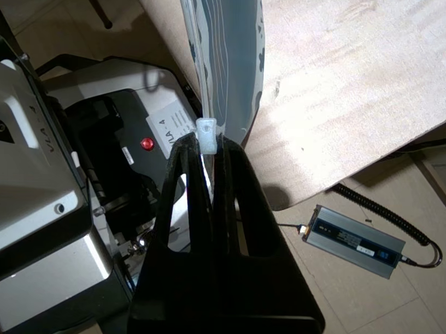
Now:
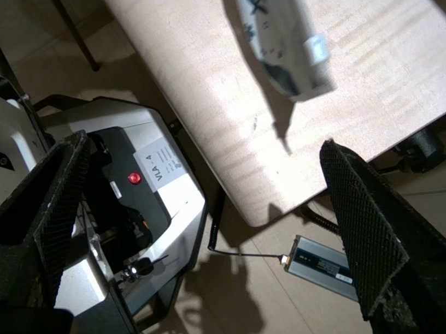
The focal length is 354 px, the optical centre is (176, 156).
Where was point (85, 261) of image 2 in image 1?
[88, 236]
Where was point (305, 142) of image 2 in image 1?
[338, 112]
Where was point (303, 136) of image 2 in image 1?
[336, 104]
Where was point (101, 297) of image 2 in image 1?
[105, 275]
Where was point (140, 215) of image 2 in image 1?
[153, 182]
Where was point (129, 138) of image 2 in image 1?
[142, 102]
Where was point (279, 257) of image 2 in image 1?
[297, 227]
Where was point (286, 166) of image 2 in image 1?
[313, 141]
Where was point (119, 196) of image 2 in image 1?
[131, 162]
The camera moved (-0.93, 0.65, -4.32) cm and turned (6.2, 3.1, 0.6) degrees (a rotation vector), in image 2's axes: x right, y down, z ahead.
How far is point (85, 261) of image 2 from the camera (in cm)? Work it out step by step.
Same point in image 1: (88, 236)
Lens distortion: small
Without the rotation = (88, 236) rotated by (-6.2, -3.1, -0.6) degrees = (65, 280)
Parallax in x = 65 - 85 = -20 px
Pixels from centre = 65 - 176 = -111 px
Depth = (focal length × move right - pixels from centre × move ahead) / parallax = (354 × (-0.93) - (-111) × (-4.32)) / (-20) = (-329.22 - 479.52) / (-20) = -808.74 / (-20) = 40.4 cm
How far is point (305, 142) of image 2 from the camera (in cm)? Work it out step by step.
Same point in image 1: (338, 112)
Lens distortion: small
Without the rotation = (338, 112) rotated by (-6.2, -3.1, -0.6) degrees = (314, 150)
Parallax in x = 314 - 305 = 9 px, too small to triangulate
Depth by eye ≈ 26.5 cm
